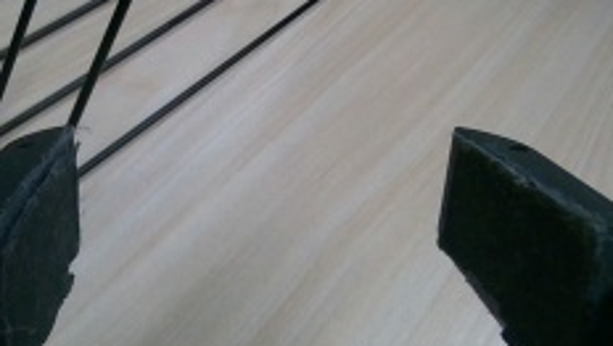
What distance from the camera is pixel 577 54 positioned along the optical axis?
0.320m

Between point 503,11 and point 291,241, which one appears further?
point 503,11

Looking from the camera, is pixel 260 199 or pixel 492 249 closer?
pixel 492 249

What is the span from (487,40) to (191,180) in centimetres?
17.8

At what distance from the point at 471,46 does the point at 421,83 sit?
43 millimetres

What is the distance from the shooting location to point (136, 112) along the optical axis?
223 mm

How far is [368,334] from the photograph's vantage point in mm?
207

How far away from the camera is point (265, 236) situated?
213 mm

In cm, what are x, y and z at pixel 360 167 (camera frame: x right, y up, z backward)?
(2.1, 0.3, -24.2)

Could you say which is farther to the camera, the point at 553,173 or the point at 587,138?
the point at 587,138

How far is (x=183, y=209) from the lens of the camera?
0.684 ft

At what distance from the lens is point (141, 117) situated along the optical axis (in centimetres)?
22.3

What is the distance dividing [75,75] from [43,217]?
0.539 ft

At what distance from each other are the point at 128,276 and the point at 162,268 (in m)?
0.012

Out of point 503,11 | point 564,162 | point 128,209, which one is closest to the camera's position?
point 128,209

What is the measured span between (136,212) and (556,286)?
152 mm

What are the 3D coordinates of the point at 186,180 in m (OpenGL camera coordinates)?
(-0.046, -0.003, -0.215)

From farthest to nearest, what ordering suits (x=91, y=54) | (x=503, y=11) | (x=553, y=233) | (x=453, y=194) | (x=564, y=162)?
(x=503, y=11)
(x=564, y=162)
(x=91, y=54)
(x=453, y=194)
(x=553, y=233)

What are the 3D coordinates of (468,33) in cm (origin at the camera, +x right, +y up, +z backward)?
(8.2, 7.2, -30.6)

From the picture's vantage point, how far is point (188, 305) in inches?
7.54

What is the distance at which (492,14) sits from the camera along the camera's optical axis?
31.9 centimetres

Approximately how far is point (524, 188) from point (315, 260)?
0.439 feet

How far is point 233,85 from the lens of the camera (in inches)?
9.62
